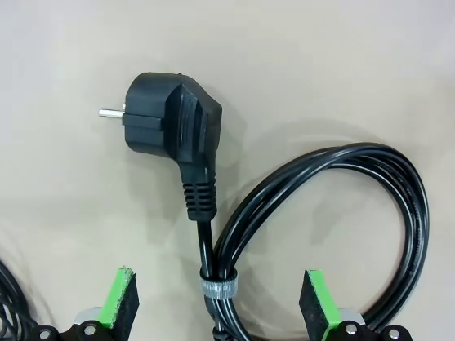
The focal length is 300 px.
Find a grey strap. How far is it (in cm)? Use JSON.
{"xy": [216, 285], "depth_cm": 14.7}
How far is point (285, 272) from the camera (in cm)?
17.0
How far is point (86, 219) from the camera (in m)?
0.163
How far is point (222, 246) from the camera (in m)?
0.150
